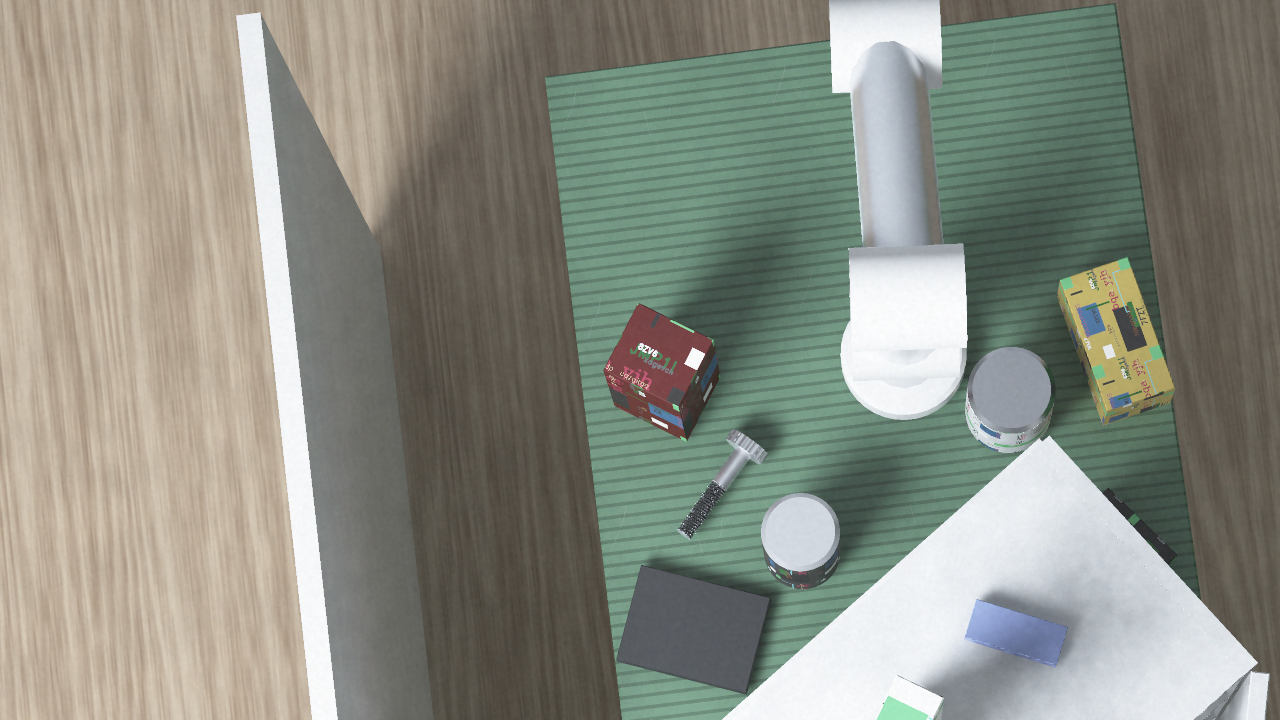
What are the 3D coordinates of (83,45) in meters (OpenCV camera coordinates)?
(-0.572, -0.323, 4.933)

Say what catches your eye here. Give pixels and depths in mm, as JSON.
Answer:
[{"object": "can", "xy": [801, 540], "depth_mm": 3996}]

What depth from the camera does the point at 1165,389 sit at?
405.0 centimetres

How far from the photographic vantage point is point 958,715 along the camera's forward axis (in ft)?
11.51

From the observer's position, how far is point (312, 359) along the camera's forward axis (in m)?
3.99

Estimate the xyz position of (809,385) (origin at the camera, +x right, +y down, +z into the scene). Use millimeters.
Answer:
(146, 22, 4143)

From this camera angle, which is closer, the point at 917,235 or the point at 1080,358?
the point at 917,235

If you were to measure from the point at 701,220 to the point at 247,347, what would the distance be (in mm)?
836

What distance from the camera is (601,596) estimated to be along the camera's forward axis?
15.764 ft

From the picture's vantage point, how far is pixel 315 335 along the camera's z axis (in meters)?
4.04

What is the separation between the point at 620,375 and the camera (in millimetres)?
3972

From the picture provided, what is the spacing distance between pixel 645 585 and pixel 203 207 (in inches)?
38.58

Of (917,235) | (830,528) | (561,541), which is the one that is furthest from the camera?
(561,541)

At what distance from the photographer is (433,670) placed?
480.0cm

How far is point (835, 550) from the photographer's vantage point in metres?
4.00

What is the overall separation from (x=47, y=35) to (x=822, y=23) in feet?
2.61

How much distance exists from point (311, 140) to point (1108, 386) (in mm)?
744

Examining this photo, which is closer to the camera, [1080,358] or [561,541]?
[1080,358]
